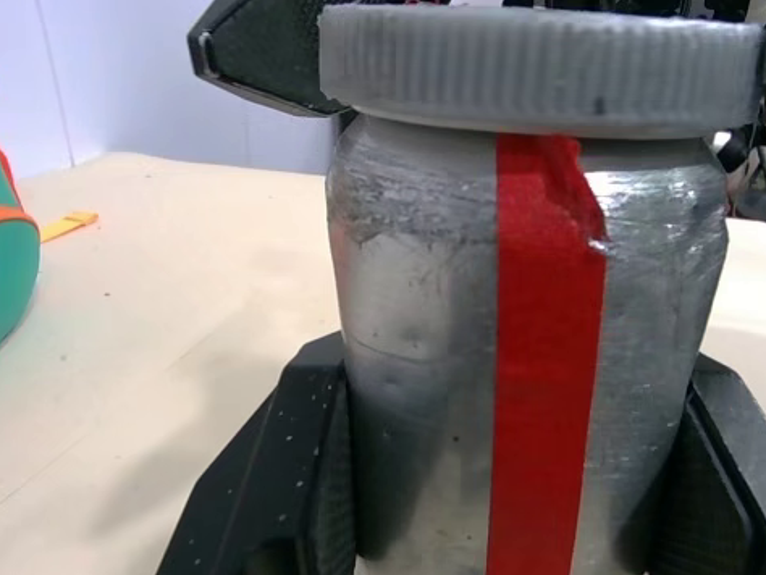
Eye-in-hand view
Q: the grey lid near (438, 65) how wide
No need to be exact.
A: 0.01 metres.
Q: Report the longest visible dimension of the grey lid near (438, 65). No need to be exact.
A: 0.04 metres.
